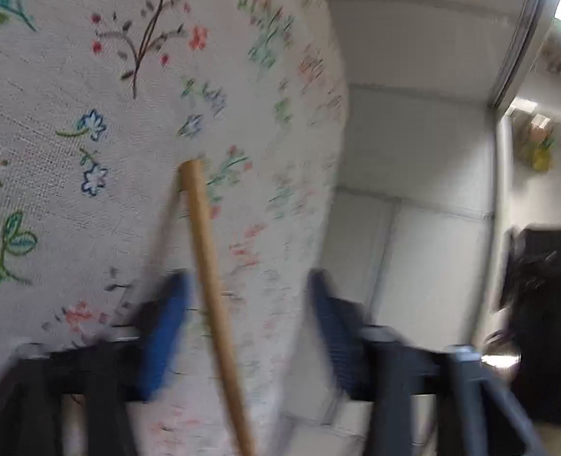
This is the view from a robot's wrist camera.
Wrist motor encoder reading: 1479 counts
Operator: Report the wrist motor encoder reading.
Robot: The wrist motor encoder reads 1479 counts.
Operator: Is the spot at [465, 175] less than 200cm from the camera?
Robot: Yes.
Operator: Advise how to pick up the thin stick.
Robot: Grip it gently across its narrow width.
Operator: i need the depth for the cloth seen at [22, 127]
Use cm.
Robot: 5.5
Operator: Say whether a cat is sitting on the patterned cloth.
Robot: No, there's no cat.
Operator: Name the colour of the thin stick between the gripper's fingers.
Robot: Light brown.
